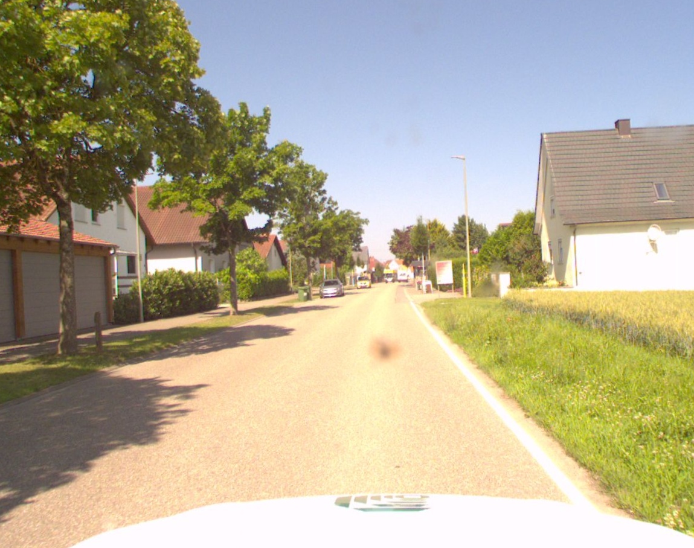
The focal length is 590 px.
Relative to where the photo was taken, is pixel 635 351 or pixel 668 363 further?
pixel 635 351

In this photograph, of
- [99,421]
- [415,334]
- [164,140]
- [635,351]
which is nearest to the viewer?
[99,421]

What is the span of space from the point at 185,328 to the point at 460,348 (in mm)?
12473

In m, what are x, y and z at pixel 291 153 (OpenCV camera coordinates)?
(-2.28, -5.05, 24.99)

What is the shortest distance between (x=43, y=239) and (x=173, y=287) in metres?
9.79

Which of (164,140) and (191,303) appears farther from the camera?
(191,303)

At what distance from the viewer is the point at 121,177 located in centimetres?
1552

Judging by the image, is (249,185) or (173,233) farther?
(173,233)

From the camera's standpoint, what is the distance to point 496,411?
6606 millimetres

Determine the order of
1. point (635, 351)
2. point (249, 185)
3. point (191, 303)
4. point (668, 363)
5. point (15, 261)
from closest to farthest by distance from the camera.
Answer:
point (668, 363) < point (635, 351) < point (15, 261) < point (249, 185) < point (191, 303)

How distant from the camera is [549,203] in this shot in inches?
1444

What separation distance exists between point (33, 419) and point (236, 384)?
2.56m

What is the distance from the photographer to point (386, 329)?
16656 mm

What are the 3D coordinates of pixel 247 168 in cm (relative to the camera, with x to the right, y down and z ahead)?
(-395, -418, 2378)

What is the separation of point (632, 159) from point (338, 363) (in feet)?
99.7

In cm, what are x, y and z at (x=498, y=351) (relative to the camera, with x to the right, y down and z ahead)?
(238, 119, 901)

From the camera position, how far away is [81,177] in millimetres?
13275

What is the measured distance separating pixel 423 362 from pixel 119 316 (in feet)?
55.1

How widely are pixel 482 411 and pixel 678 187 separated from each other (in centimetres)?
3197

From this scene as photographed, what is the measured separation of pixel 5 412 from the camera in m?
8.01

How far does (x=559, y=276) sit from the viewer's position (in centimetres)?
3524

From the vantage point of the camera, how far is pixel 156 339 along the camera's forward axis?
1703 cm

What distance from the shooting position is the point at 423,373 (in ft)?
29.7
